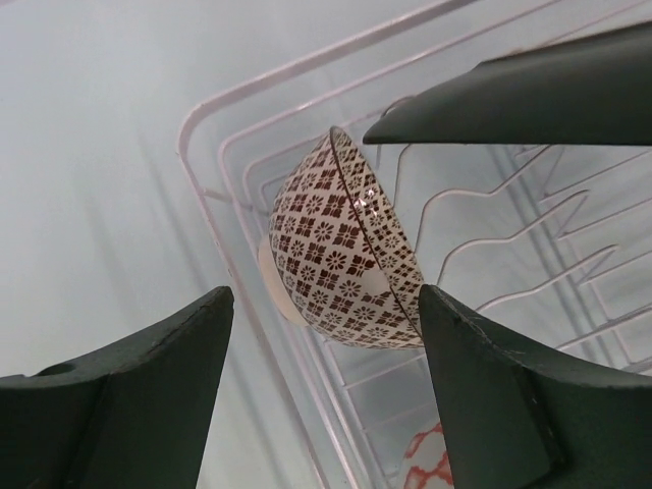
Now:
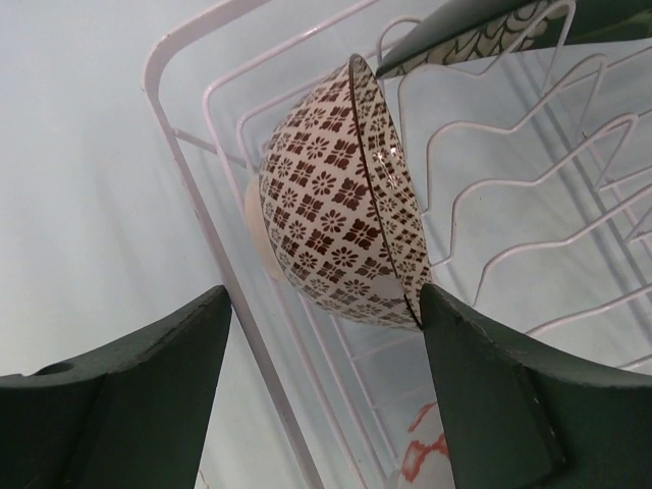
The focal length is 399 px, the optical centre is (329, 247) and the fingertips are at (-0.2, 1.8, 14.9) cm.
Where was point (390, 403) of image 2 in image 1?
[378, 427]
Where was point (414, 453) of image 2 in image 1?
[415, 478]
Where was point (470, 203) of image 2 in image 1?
[456, 259]
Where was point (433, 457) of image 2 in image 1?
[433, 483]
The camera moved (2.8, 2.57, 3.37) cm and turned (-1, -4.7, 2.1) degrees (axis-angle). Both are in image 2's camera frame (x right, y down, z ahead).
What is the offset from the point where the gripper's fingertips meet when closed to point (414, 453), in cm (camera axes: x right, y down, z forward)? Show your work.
Match in image 1: (415, 478)
Lens distortion: small
Corrected for the turn = (415, 478) rotated by (1, 4.7, -2.1) degrees = (457, 470)
Parallax in x = 457 - 414 = 43 px
Pixels from centre = 457 - 329 = 128 px
Depth = (focal length * move right - pixels from centre * move ahead) / parallax = (399 * 2.8 - 128 * 3.37) / 43 = (1117.2 - 431.36) / 43 = 685.84 / 43 = 15.9 cm
Right of the camera = (x - centre x) * depth / focal length = (414 - 329) * 15.9 / 399 = 3.4 cm
Down from the camera = (y - centre y) * depth / focal length = (453 - 247) * 15.9 / 399 = 8.2 cm
Offset = (right, down, depth) - fingertips = (3.4, 8.2, 15.9) - (-0.2, 1.8, 14.9) = (3.6, 6.4, 1.0) cm
Between the fingers? no
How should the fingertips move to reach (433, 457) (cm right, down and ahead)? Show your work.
Match in image 1: (433, 483)
Lens distortion: small
Corrected for the turn = (433, 483) rotated by (1, 4.7, -2.1) degrees = (476, 475)
Parallax in x = 476 - 433 = 43 px
Pixels from centre = 476 - 329 = 147 px
Depth = (focal length * move right - pixels from centre * move ahead) / parallax = (399 * 2.8 - 147 * 3.37) / 43 = (1117.2 - 495.39) / 43 = 621.81 / 43 = 14.5 cm
Right of the camera = (x - centre x) * depth / focal length = (433 - 329) * 14.5 / 399 = 3.8 cm
Down from the camera = (y - centre y) * depth / focal length = (457 - 247) * 14.5 / 399 = 7.6 cm
Offset = (right, down, depth) - fingertips = (3.8, 7.6, 14.5) - (-0.2, 1.8, 14.9) = (4.0, 5.8, -0.4) cm
Between the fingers? no
